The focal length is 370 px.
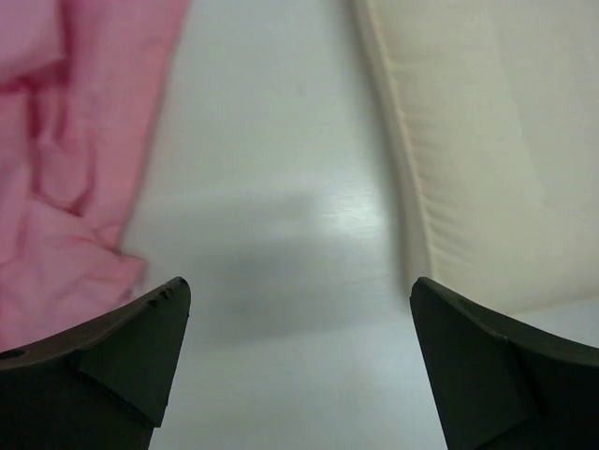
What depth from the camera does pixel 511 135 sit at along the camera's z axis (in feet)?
1.078

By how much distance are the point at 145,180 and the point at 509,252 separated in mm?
341

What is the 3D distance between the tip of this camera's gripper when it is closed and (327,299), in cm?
20.3

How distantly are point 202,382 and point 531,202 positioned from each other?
13.65 inches

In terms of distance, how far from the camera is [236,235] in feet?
1.128

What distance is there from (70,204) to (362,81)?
0.289 metres

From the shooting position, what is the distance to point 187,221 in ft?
1.128

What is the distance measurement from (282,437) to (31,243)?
0.287 metres

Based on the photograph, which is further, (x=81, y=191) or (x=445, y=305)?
(x=81, y=191)

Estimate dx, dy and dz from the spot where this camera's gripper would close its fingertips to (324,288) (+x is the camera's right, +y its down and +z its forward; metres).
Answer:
(0.021, 0.033, 0.196)

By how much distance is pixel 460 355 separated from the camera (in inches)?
4.04

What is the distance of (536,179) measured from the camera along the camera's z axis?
0.328m

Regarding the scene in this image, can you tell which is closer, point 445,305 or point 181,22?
point 445,305

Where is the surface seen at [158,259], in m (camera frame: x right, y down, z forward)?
(-0.137, 0.030, 0.345)

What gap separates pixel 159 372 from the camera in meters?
0.116

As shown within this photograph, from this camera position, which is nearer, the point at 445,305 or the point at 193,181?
the point at 445,305

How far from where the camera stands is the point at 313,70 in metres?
0.339

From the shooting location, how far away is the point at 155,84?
1.106 feet

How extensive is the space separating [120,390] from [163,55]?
0.327 metres

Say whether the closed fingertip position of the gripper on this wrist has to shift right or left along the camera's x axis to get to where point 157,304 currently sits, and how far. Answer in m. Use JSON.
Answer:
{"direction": "left", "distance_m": 0.044}

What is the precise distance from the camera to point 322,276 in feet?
1.129

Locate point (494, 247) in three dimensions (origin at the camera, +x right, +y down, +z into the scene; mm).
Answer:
(173, 19, 332)

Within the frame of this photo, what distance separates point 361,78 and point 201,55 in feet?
0.492

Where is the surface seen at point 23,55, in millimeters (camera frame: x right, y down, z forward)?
(-245, -150, 318)

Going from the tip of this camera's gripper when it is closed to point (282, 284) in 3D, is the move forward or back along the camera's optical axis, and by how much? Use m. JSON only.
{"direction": "forward", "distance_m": 0.196}
